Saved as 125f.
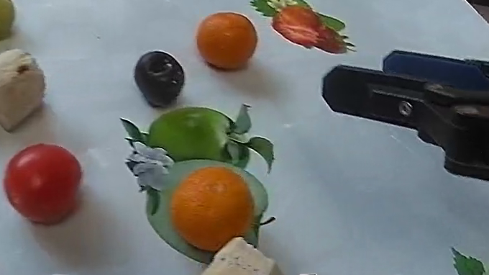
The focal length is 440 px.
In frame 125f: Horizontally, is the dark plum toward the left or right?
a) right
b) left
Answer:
b
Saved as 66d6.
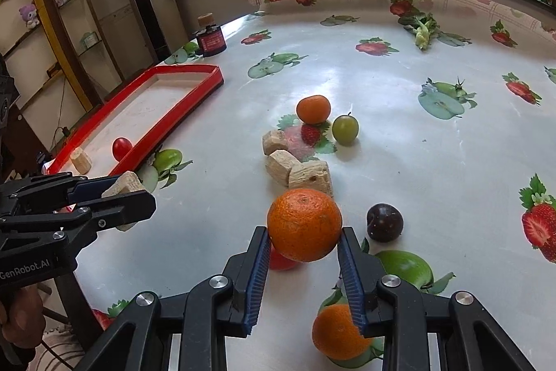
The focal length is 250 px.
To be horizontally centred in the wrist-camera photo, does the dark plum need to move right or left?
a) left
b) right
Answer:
a
